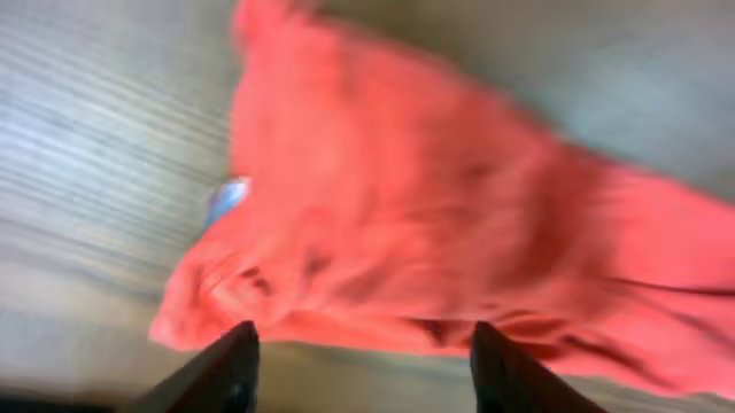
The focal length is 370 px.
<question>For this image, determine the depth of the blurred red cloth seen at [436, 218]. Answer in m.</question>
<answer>0.193</answer>
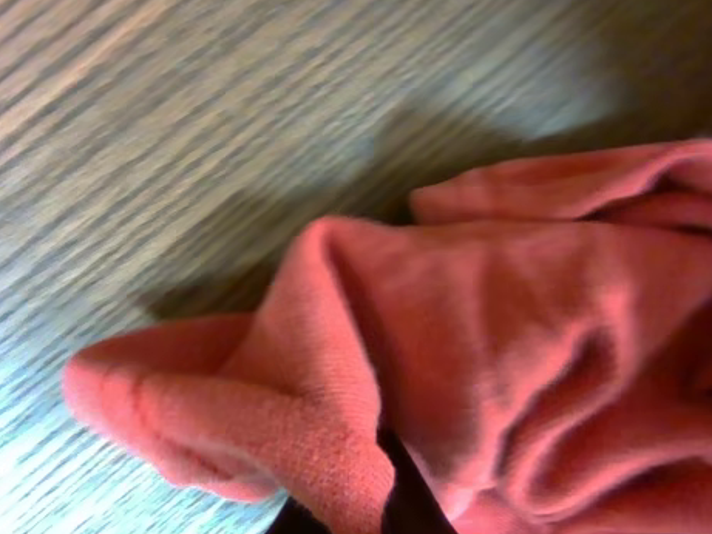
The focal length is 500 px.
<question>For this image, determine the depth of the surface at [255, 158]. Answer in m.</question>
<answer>0.091</answer>
